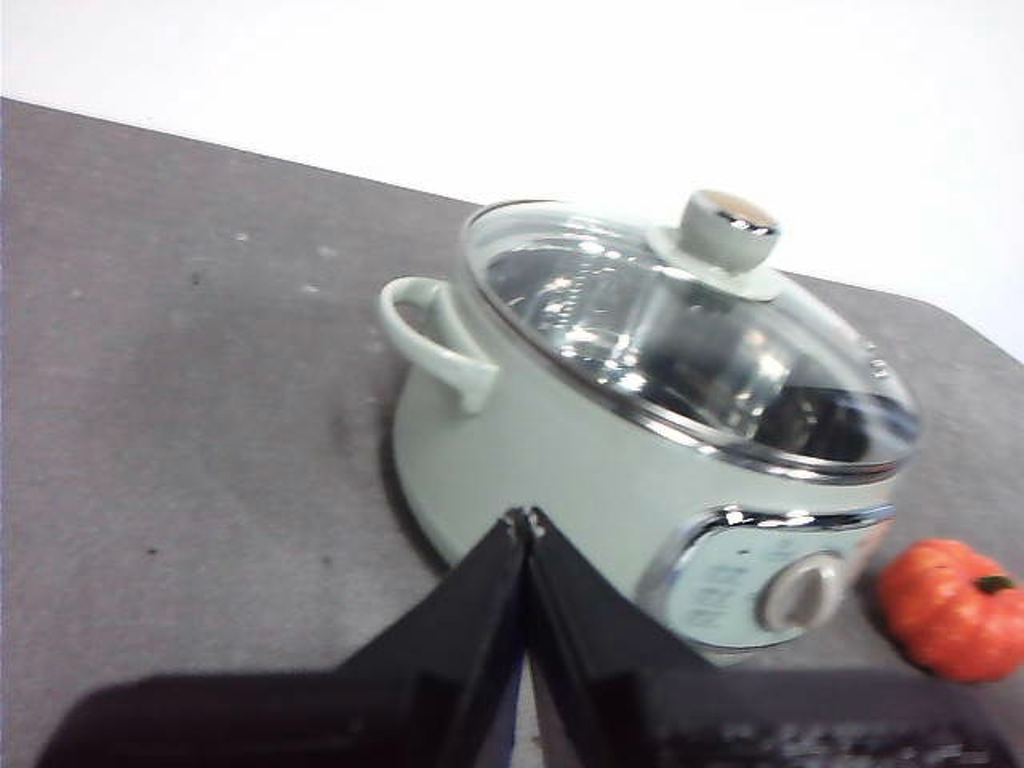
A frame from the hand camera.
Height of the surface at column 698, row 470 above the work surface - 13.0 cm
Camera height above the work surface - 27.1 cm
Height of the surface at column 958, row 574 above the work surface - 5.2 cm
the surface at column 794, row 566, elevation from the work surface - 10.0 cm
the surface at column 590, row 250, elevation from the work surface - 13.0 cm
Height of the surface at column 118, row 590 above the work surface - 0.0 cm
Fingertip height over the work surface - 18.2 cm
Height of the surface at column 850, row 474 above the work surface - 13.8 cm
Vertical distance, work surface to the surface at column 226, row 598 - 0.0 cm
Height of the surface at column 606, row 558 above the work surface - 7.7 cm
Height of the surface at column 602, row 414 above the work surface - 13.4 cm
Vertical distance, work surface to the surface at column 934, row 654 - 1.5 cm
